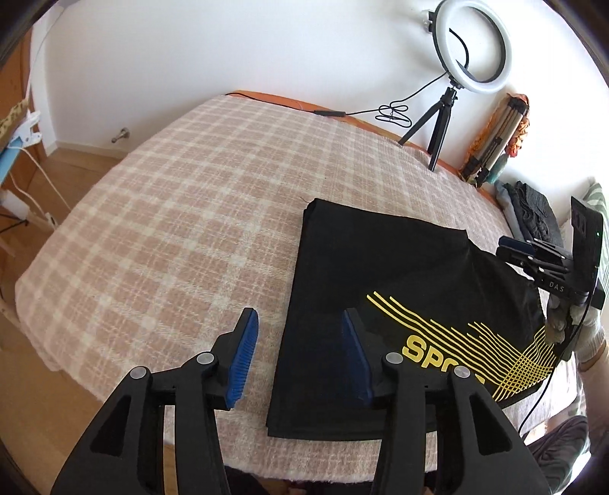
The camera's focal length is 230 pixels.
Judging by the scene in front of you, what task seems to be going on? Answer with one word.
Folding

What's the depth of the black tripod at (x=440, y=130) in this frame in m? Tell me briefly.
Roughly 0.381 m.

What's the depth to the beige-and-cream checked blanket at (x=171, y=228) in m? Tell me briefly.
Roughly 0.198 m.

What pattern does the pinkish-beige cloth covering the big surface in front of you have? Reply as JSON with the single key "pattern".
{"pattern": "checked"}

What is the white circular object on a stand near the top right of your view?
A ring light

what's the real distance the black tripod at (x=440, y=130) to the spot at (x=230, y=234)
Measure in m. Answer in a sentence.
My estimate is 0.467 m.

